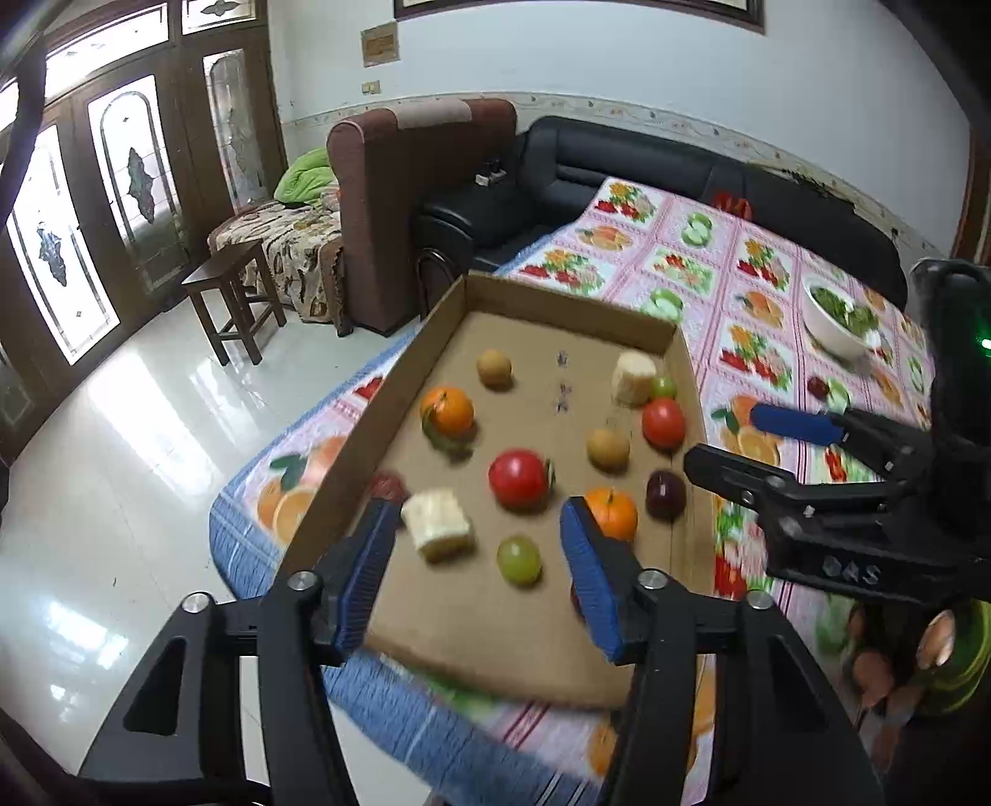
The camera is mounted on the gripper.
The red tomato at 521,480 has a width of 37 mm.
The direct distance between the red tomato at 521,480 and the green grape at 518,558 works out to 43 mm.
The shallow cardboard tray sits 175 mm from the camera.
